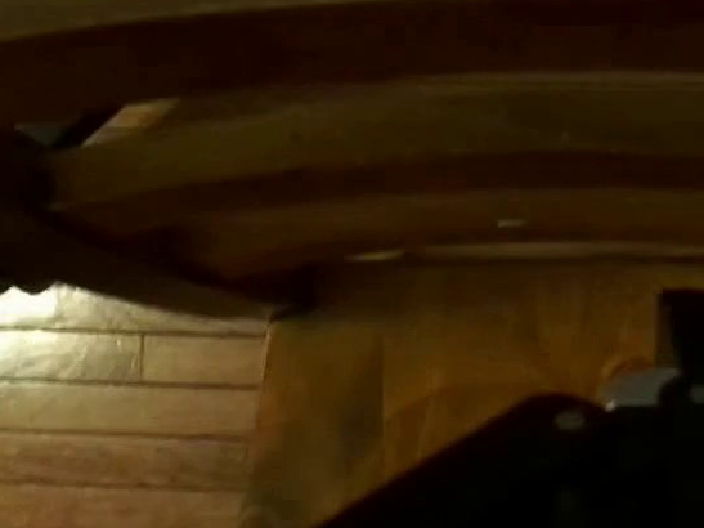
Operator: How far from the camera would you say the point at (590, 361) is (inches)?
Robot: Approximately 21.2 inches.
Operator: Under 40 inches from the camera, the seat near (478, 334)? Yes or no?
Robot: yes
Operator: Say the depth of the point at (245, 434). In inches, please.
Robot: The camera is 42.7 inches from the point at (245, 434).
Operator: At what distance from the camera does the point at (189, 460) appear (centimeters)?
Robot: I'd estimate 110.0 centimeters.
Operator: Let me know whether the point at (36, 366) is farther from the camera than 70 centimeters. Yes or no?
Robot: yes
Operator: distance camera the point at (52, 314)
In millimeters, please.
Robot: 1145 millimeters.
